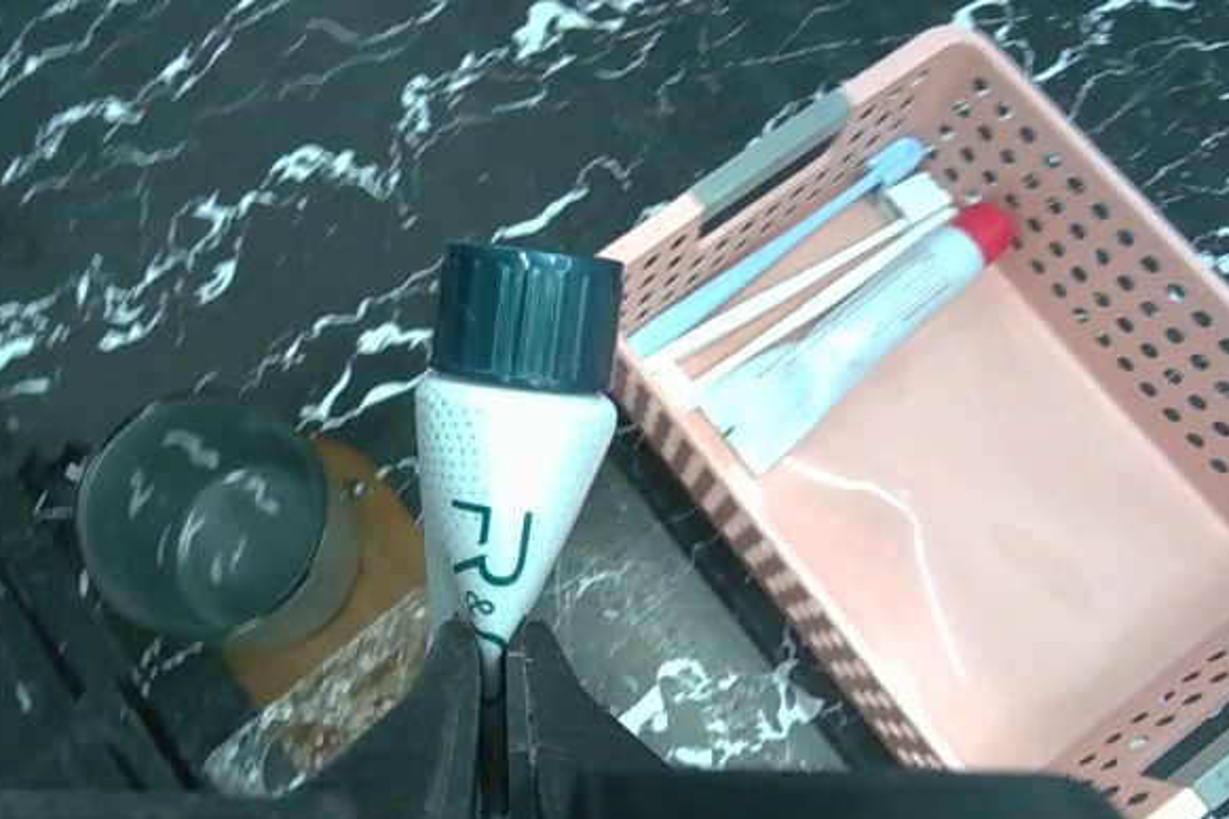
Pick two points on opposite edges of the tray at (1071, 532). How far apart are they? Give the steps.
Actual span ≈ 21.4 cm
Opposite edges: (792, 626), (1216, 276)
Span in the image = √((1216 - 792)² + (626 - 276)²) = 550 px
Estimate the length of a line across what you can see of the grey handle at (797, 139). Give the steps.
Actual span ≈ 7.6 cm
Opposite edges: (704, 204), (850, 103)
Span in the image = √((850 - 704)² + (204 - 103)²) = 178 px
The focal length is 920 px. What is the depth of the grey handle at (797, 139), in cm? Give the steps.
Depth = focal length · actual span / span in the image = 920 · 7.6 / 178 = 39.3 cm
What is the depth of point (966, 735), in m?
0.403
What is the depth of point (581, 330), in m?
0.123
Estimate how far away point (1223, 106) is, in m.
0.463
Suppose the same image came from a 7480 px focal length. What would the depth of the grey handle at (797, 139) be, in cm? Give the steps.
Depth = focal length · actual span / span in the image = 7480 · 7.6 / 178 = 319.4 cm
